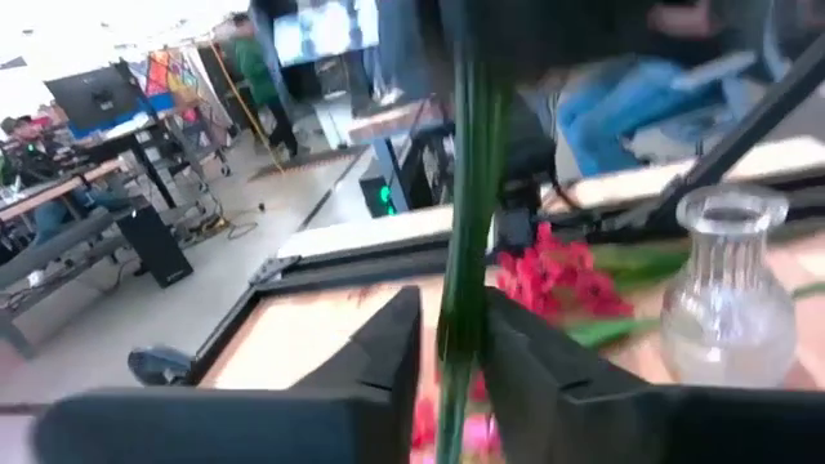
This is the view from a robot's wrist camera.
the leaf at [594, 334] offset left or right of the gripper = 136 millimetres right.
the leaf at [594, 334] vert. offset from the gripper's centerline, wrist cam = 137 millimetres down.
fingertip advance needed to reach the leaf at [594, 334] = 197 millimetres.
